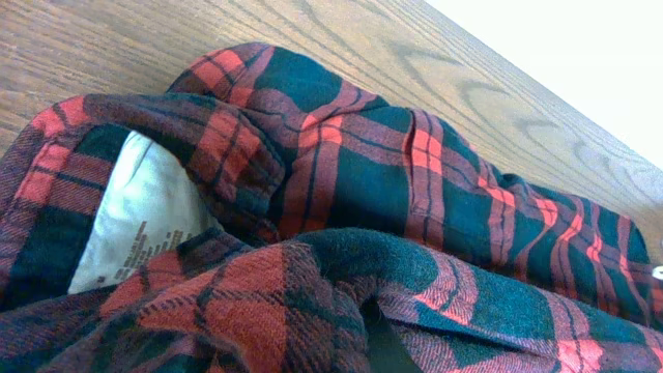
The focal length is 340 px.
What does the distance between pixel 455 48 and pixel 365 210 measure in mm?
282

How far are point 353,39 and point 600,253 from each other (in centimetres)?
36.4

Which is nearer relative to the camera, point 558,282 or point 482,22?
point 558,282

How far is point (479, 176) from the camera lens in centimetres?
26.0

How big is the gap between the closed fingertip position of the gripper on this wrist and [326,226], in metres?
0.10

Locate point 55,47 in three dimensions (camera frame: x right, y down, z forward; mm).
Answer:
(-143, -72, 171)

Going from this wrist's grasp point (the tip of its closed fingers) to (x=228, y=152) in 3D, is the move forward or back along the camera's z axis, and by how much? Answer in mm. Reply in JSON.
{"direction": "forward", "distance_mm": 69}

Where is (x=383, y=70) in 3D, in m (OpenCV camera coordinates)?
(0.045, -0.106, 0.305)

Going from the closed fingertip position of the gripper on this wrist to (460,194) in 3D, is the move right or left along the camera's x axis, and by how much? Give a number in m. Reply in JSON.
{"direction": "right", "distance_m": 0.090}

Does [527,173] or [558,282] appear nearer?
[558,282]

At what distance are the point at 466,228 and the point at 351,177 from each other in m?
0.09

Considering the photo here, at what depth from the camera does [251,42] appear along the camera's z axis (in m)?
0.22

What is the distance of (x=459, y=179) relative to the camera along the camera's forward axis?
0.24m

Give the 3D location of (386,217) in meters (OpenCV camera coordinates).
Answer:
(0.032, 0.018, 0.204)

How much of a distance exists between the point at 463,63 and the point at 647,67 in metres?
0.28

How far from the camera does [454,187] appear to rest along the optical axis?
23.6 cm

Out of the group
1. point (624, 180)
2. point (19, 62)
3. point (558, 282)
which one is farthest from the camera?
point (624, 180)

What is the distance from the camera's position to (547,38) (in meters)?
0.42

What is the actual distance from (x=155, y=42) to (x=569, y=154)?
0.51 m

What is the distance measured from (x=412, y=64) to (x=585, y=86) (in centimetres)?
33.1

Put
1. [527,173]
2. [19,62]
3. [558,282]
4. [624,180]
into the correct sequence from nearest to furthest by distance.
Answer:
1. [19,62]
2. [558,282]
3. [527,173]
4. [624,180]

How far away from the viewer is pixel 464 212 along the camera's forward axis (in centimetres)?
23.0

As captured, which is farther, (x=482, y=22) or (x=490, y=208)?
(x=482, y=22)

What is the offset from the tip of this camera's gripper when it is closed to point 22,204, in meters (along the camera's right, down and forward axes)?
(-0.120, -0.027, 0.034)

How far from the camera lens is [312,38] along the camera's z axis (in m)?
0.27

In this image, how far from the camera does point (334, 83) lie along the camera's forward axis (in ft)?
0.74

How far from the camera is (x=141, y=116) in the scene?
144 millimetres
